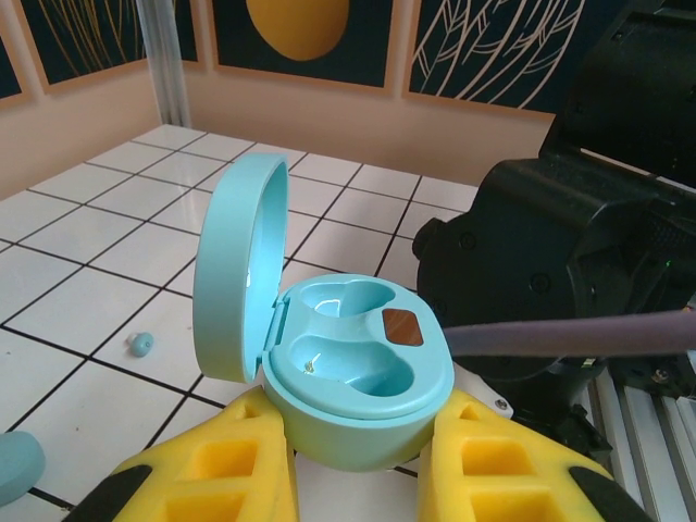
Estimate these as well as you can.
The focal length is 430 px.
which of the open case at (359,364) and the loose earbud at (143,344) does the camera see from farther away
The loose earbud is further away.
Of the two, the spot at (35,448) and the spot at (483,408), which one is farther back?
The spot at (35,448), I'd say.
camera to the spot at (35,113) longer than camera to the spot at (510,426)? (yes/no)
Yes.
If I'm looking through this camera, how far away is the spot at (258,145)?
Approximately 759 millimetres.
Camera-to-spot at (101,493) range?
61 millimetres or so.
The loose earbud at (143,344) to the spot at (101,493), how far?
341 millimetres
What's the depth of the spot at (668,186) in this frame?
That's 164 millimetres.
